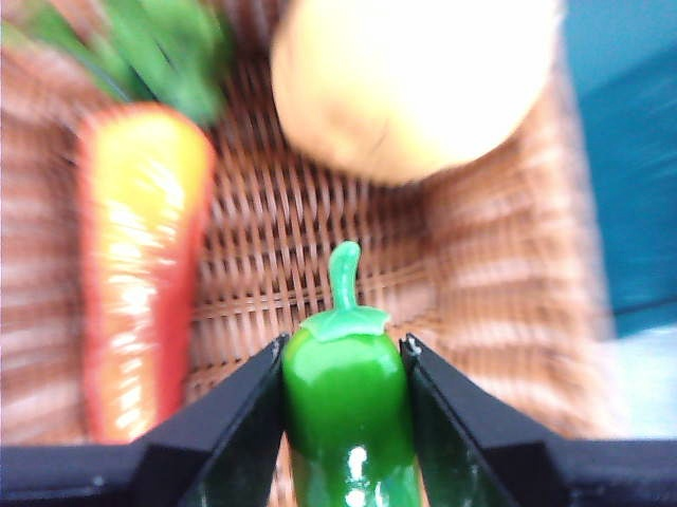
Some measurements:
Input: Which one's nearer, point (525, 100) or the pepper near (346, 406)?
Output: Looks like the pepper near (346, 406).
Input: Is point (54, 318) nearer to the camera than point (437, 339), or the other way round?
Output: Point (54, 318) is in front.
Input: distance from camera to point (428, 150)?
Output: Somewhere near 13.5 cm.
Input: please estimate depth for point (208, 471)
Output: It's about 7.2 cm away.
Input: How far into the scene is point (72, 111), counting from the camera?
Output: 18.6 cm.
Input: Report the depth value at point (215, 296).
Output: It's about 18.9 cm away.
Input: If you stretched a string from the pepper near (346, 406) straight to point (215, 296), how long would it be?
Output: ~10.4 cm
